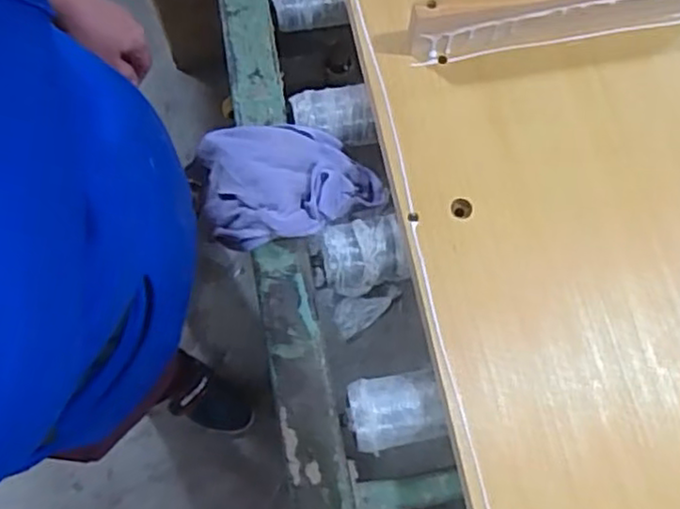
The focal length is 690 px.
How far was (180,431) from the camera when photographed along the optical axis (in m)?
1.278

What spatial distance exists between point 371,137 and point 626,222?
255 mm

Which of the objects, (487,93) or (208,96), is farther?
(208,96)

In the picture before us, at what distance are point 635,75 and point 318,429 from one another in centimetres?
44.7

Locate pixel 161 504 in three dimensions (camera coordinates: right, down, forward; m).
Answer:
(-0.323, 0.453, 1.246)

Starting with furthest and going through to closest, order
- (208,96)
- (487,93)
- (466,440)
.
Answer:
(208,96) > (487,93) > (466,440)

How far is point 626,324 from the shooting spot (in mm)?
581

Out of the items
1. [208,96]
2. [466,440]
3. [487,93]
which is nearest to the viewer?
[466,440]

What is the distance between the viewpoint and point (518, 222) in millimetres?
614

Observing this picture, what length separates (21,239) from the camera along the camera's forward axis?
0.295 m

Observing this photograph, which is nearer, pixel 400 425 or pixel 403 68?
pixel 400 425

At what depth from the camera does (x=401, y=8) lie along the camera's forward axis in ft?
2.304

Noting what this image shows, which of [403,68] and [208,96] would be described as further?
[208,96]

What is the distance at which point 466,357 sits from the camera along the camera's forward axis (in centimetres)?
58.0

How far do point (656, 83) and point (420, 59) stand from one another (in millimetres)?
228

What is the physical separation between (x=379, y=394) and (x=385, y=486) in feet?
0.295

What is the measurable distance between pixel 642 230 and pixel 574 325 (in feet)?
0.360

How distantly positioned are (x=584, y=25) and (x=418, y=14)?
171 mm

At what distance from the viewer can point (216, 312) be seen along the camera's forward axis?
1343 mm

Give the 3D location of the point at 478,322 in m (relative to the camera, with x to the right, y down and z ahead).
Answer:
(0.119, 0.059, 0.590)

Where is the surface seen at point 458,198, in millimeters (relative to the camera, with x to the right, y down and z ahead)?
(107, -50, 618)

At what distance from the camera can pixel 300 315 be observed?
61.9cm

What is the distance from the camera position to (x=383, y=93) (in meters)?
0.638
